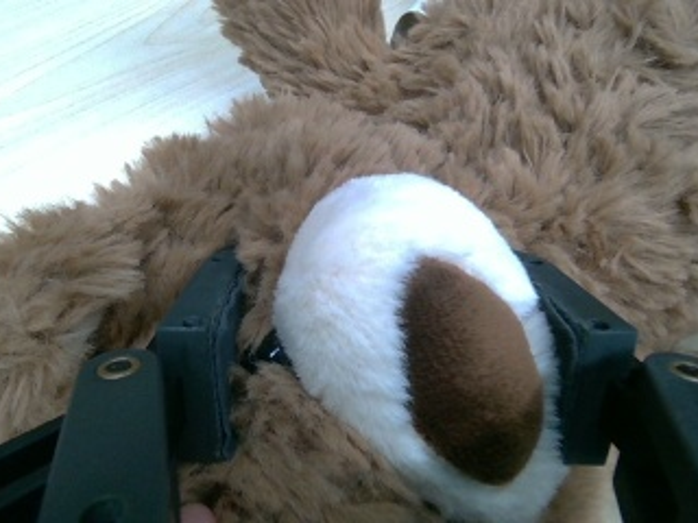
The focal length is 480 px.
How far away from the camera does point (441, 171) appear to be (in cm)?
14.2

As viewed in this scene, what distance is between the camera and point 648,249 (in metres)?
0.135

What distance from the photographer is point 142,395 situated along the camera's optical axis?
63 millimetres

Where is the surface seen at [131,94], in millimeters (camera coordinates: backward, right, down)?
(-189, -88, -68)

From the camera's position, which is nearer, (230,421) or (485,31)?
(230,421)

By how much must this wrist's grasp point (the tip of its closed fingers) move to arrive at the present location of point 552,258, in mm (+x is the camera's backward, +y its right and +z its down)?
(-18, 51, -8)

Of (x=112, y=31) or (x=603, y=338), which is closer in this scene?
(x=603, y=338)

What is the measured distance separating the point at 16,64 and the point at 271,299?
16.7 centimetres

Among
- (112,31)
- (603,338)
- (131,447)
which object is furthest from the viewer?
(112,31)

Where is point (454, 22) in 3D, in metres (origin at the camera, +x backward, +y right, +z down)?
(-0.172, 0.038, -0.086)

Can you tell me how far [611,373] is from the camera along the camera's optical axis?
76 mm

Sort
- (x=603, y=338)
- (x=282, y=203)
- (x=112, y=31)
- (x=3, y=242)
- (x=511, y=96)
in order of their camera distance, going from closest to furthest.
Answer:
(x=603, y=338), (x=3, y=242), (x=282, y=203), (x=511, y=96), (x=112, y=31)

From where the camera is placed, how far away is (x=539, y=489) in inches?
3.13

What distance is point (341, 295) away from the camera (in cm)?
8.3

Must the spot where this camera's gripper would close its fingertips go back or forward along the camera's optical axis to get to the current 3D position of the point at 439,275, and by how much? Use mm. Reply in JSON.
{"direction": "back", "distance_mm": 30}

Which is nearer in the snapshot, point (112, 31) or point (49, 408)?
point (49, 408)

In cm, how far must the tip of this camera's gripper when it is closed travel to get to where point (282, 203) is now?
3.1

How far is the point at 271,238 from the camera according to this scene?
11.3 centimetres

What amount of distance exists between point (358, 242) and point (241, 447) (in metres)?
0.042

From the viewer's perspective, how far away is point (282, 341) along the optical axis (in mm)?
90

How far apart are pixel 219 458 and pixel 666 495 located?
0.065 m

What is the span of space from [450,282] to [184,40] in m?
0.182

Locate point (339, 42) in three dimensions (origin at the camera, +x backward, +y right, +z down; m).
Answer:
(-0.177, -0.004, -0.082)

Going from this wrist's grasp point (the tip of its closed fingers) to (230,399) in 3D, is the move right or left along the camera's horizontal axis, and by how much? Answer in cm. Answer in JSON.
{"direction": "left", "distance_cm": 2.6}

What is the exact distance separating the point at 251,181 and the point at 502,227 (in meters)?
0.070

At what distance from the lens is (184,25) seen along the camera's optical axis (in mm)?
208

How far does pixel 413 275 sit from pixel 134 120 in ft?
0.496
